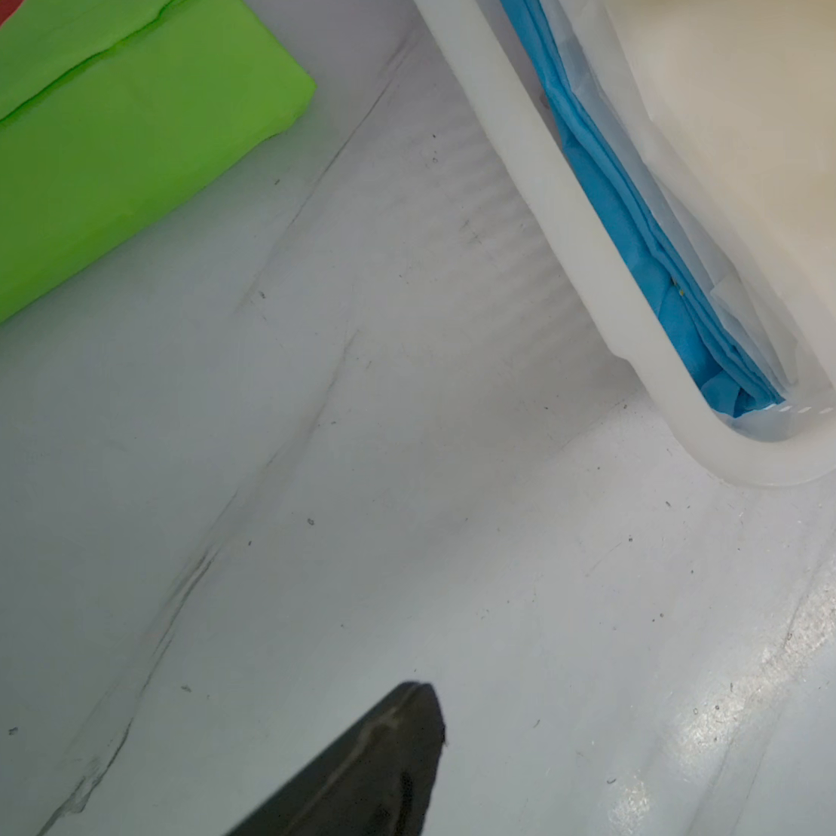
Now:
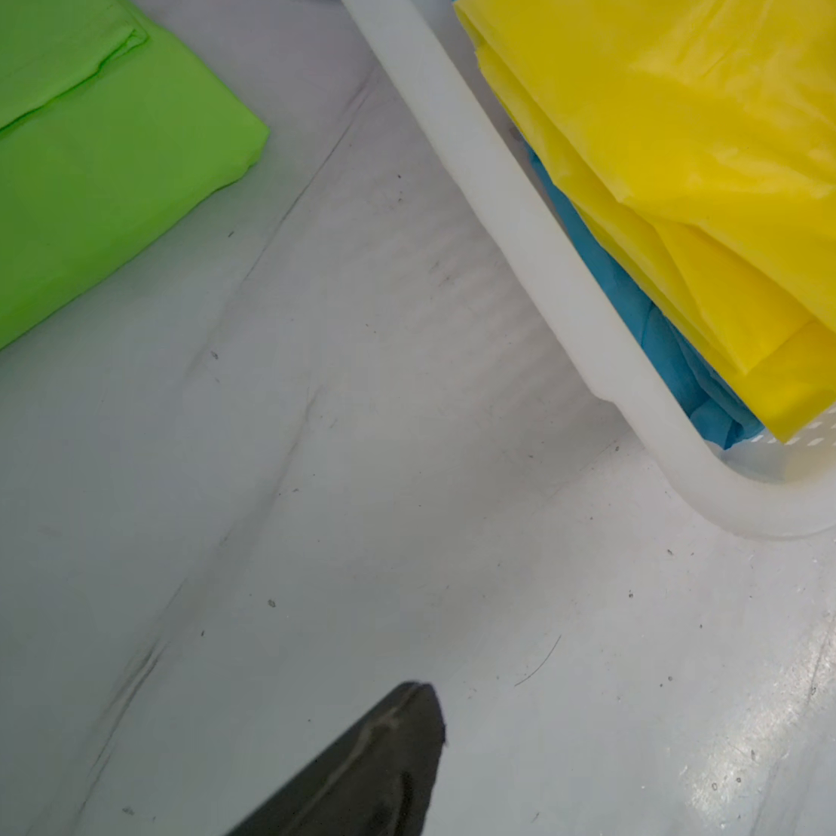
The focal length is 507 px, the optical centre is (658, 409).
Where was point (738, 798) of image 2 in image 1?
[715, 723]
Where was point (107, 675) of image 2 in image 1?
[167, 572]
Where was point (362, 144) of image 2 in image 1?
[400, 102]
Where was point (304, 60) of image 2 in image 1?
[347, 16]
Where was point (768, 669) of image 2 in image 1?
[750, 614]
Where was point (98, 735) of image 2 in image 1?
[159, 622]
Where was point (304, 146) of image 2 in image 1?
[346, 101]
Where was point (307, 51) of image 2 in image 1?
[350, 7]
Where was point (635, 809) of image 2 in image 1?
[623, 725]
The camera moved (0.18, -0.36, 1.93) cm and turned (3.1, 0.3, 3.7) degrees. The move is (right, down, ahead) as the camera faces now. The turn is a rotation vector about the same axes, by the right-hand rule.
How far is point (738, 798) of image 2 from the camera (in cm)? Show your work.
In image 1: (715, 723)
Lens distortion: small, but non-square pixels can throw off triangulation
Estimated depth ≈ 21.2 cm
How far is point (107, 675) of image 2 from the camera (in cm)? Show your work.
In image 1: (167, 572)
Lens distortion: small, but non-square pixels can throw off triangulation
Estimated depth ≈ 18.2 cm
